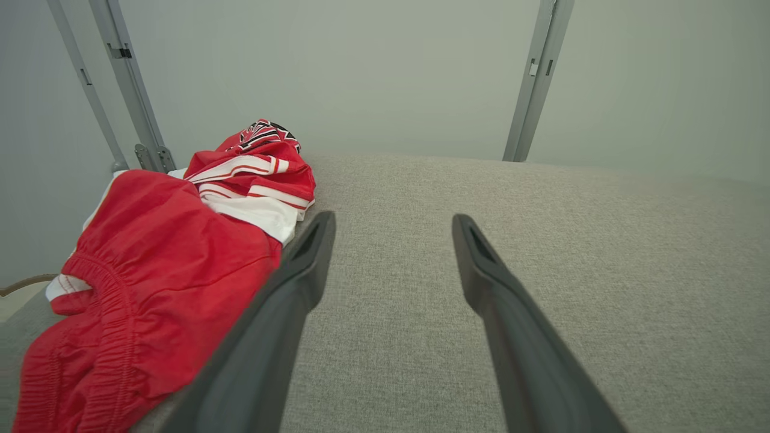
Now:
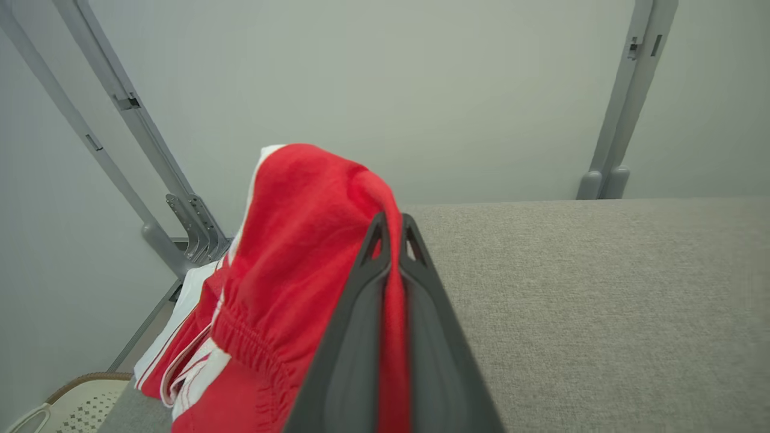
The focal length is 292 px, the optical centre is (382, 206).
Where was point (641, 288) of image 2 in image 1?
[498, 194]
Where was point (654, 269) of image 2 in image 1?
[511, 187]
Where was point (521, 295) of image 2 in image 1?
[422, 189]
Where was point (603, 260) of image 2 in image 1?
[481, 181]
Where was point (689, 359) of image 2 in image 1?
[512, 221]
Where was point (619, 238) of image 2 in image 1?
[496, 174]
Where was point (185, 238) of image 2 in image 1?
hidden
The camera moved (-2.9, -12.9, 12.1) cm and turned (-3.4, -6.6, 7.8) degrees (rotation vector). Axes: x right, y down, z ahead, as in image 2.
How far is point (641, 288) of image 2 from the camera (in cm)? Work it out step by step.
In image 1: (498, 194)
Lens distortion: too large to triangulate
Depth by eye ≈ 23.1 cm
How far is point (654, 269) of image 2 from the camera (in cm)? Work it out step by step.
In image 1: (511, 187)
Lens distortion: too large to triangulate
Depth by eye ≈ 24.5 cm
